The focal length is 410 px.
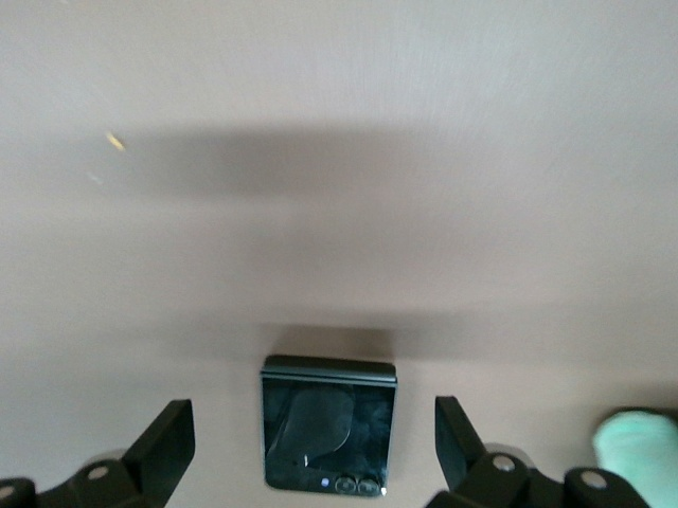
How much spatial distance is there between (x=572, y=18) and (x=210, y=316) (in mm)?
216

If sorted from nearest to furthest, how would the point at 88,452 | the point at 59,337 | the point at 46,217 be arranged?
the point at 46,217
the point at 59,337
the point at 88,452

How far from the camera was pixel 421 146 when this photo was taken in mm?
184

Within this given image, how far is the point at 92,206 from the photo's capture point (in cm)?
20.2

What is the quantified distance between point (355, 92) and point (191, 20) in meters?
0.076

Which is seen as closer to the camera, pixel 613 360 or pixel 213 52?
pixel 213 52

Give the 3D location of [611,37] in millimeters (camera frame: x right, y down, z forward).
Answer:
(111, -89, 166)

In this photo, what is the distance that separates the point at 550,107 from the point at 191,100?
158mm

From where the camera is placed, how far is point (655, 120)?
0.575 feet

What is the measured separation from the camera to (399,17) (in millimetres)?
168

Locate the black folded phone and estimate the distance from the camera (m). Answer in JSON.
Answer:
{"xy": [329, 424], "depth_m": 0.218}

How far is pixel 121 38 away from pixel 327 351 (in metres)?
0.177

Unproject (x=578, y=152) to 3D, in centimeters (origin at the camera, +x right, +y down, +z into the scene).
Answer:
(10.6, -4.6, 18.1)

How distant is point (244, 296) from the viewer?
0.701 feet

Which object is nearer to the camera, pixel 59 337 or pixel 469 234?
pixel 469 234

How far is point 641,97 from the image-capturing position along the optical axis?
173 mm

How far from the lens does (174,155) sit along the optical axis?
192mm

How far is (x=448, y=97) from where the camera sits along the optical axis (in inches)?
6.97
